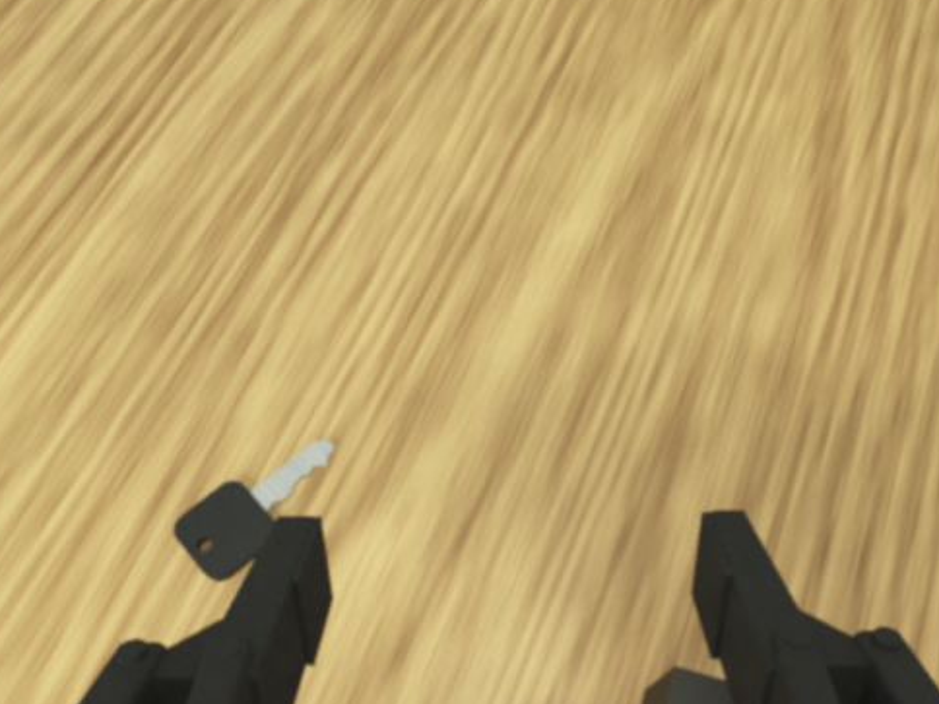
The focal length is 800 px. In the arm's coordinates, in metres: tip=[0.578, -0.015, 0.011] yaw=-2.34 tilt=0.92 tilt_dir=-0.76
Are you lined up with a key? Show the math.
Key: at (243, 514)
Going straight down, the gripper lands at: (516, 602)
Offset right in the image ≈ -0.076 m
Offset up in the image ≈ 0.025 m
Image right, in the arm's axes = (cos(yaw), sin(yaw)) = (cos(-2.34), sin(-2.34)) = (-0.696, -0.718)
Image up, in the arm's axes = (-sin(yaw), cos(yaw)) = (0.718, -0.696)
Move = offset right * image right + offset up * image up = -0.076 * (-0.696, -0.718) + 0.025 * (0.718, -0.696) = (0.071, 0.037) m
Goal = tip + move = (0.578, -0.015) + (0.071, 0.037) = (0.649, 0.022) m
Length of the move = sqrt(0.071^2 + 0.037^2) = 0.080 m
Lined up (within 0.02 m)? 0.080 >= 0.02, so no
